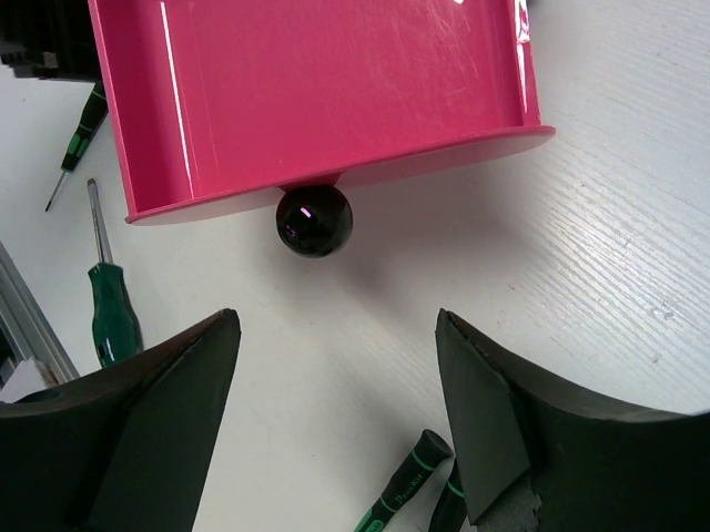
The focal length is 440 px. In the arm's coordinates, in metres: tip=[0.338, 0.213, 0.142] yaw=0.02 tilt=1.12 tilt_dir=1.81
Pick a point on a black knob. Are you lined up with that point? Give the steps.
Black knob: pixel (314, 215)
Spot straight below the gripper: (431, 335)
Gap right in the image ≈ -0.009 m
Gap up in the image ≈ 0.039 m
Image right, in the arm's axes = (cos(yaw), sin(yaw)) = (cos(0.02), sin(0.02)) = (1.000, 0.020)
Image up, in the arm's axes = (-sin(yaw), cos(yaw)) = (-0.020, 1.000)
Move = gap right × image right + gap up × image up = -0.009 × (1.000, 0.020) + 0.039 × (-0.020, 1.000) = (-0.010, 0.039) m
New position = tip + move = (0.338, 0.213) + (-0.010, 0.039) = (0.328, 0.252) m
Distance to move = √((-0.010)² + 0.039²) = 0.040 m
Lined up (within 0.02 m)? 0.040 ≥ 0.02, so no
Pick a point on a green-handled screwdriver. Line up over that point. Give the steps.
Green-handled screwdriver: pixel (114, 326)
Spot straight below the gripper: (431, 335)
Gap right in the image ≈ -0.254 m
Gap up in the image ≈ 0.009 m
Image right, in the arm's axes = (cos(yaw), sin(yaw)) = (cos(0.02), sin(0.02)) = (1.000, 0.020)
Image up, in the arm's axes = (-sin(yaw), cos(yaw)) = (-0.020, 1.000)
Move = gap right × image right + gap up × image up = -0.254 × (1.000, 0.020) + 0.009 × (-0.020, 1.000) = (-0.254, 0.004) m
New position = tip + move = (0.338, 0.213) + (-0.254, 0.004) = (0.084, 0.217) m
Distance to move = √((-0.254)² + 0.004²) = 0.254 m
Lined up before the move (within 0.02 m)? 0.254 ≥ 0.02, so no
